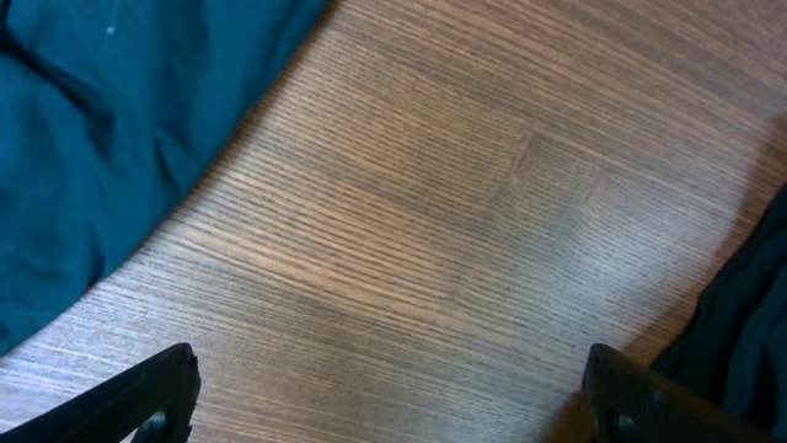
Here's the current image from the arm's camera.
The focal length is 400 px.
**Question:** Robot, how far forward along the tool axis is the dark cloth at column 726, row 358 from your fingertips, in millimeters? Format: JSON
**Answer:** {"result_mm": 79}

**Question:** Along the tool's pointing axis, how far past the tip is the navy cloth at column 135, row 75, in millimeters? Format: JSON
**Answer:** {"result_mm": 61}

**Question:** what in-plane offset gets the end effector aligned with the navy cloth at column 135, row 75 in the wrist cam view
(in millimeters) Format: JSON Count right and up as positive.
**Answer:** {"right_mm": -80, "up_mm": 59}

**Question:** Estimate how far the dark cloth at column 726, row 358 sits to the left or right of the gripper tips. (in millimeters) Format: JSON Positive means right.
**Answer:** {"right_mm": 169}

